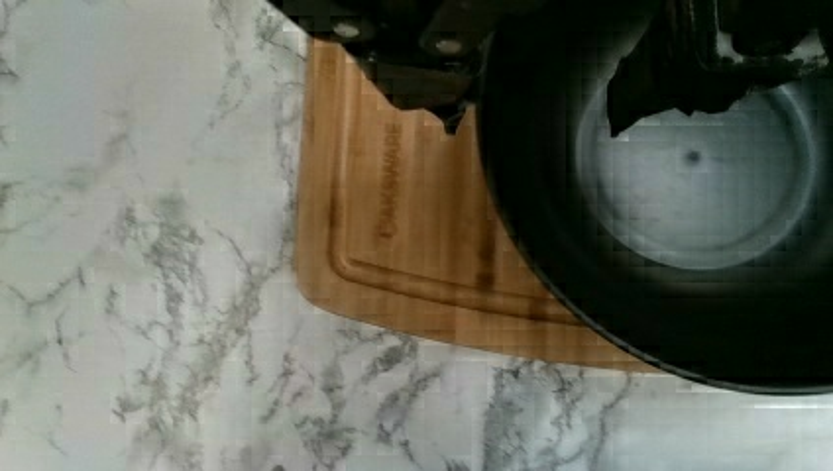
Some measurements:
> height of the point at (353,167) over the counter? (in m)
approximately 0.020 meters
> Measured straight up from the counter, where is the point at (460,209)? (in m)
approximately 0.019 meters
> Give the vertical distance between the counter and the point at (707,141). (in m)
approximately 0.015 meters
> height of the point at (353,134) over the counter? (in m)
approximately 0.020 meters
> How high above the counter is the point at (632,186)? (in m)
approximately 0.016 meters
